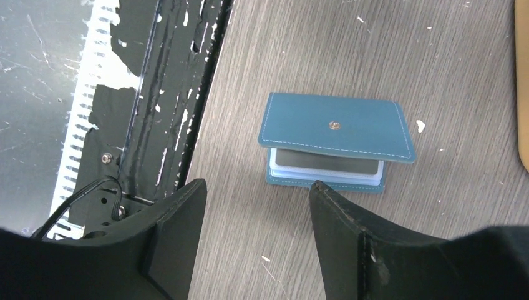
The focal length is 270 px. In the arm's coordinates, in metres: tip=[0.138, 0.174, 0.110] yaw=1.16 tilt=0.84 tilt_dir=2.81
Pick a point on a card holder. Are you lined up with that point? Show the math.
Card holder: pixel (333, 127)
Where the gripper would land if lowered straight down: (267, 169)
Gap right in the image ≈ 0.051 m
Gap up in the image ≈ 0.034 m
Image right, in the arm's axes = (cos(yaw), sin(yaw)) = (cos(1.16), sin(1.16)) = (0.399, 0.917)
Image up, in the arm's axes = (-sin(yaw), cos(yaw)) = (-0.917, 0.399)
Move = gap right × image right + gap up × image up = 0.051 × (0.399, 0.917) + 0.034 × (-0.917, 0.399) = (-0.011, 0.060) m
Goal = tip + move = (0.138, 0.174) + (-0.011, 0.060) = (0.127, 0.234) m
Length of the move = √((-0.011)² + 0.060²) = 0.061 m
Lined up (within 0.02 m)? 0.061 ≥ 0.02, so no
